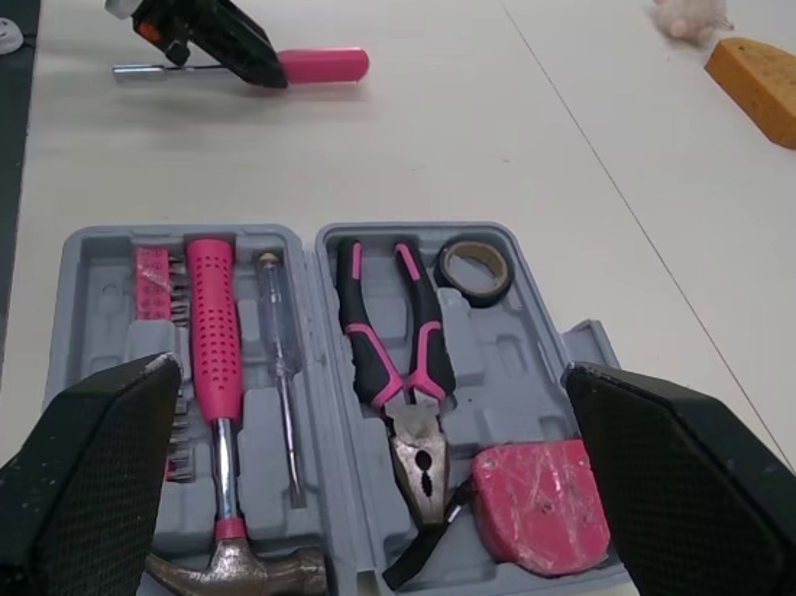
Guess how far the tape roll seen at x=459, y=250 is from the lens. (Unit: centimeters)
32.4
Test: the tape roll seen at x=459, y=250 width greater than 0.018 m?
yes
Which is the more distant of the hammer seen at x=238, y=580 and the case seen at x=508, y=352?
case
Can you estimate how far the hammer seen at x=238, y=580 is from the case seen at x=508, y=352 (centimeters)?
17.8
